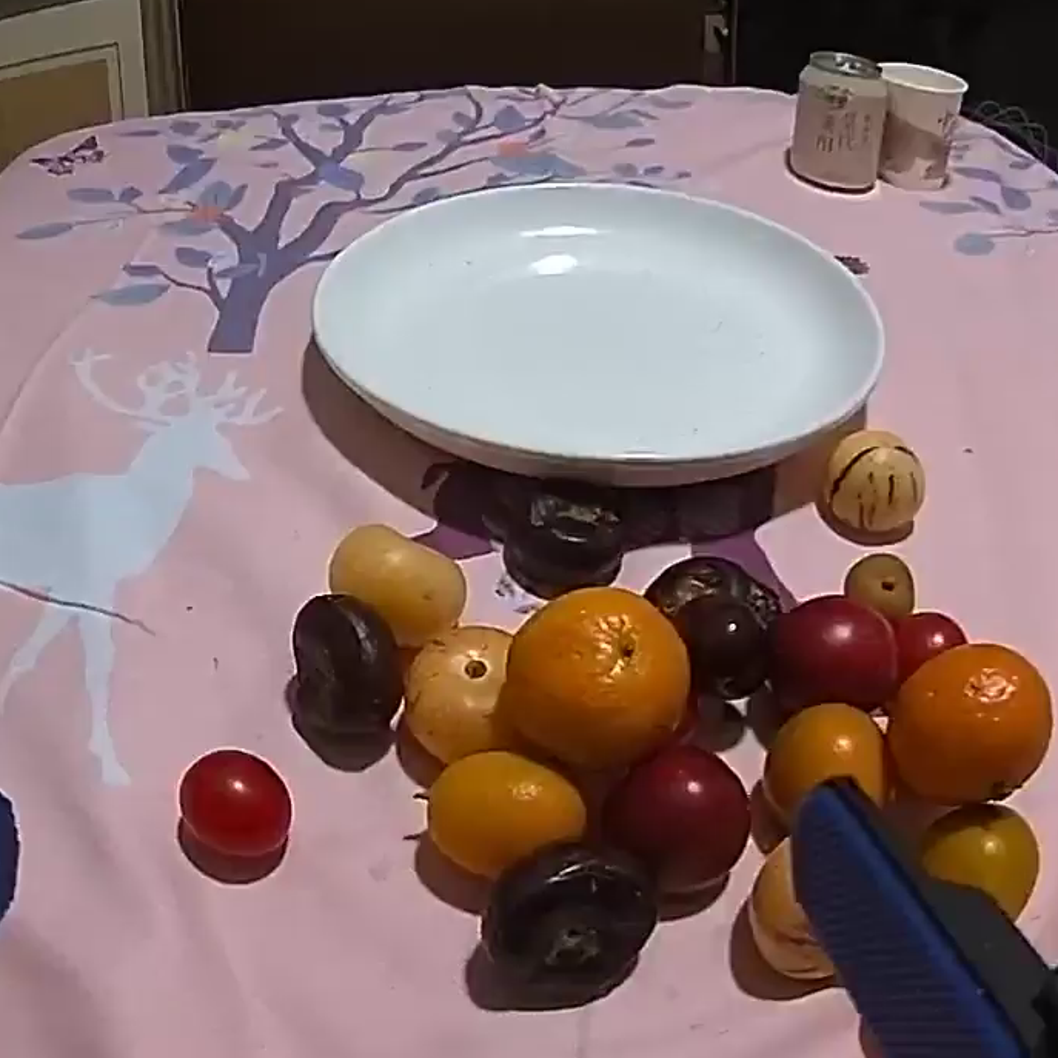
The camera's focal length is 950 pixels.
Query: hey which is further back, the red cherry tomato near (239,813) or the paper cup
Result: That's the paper cup.
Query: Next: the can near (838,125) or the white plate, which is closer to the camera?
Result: That's the white plate.
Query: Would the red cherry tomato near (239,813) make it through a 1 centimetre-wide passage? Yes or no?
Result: No
